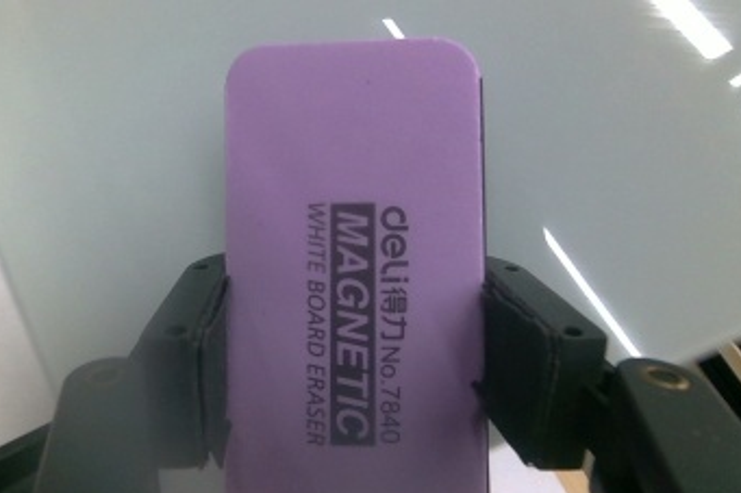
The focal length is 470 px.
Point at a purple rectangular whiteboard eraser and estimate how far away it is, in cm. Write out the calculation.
Pixel: (357, 439)
Edge pixels: (231, 280), (481, 280)
Apparent span = 481 - 231 = 250 px
True span ≈ 4.2 cm
Distance = focal length · true span / apparent span = 470 · 4.2 / 250 = 7.9 cm
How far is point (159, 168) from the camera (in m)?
0.139
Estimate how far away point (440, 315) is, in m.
0.077
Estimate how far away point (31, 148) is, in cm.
15.5
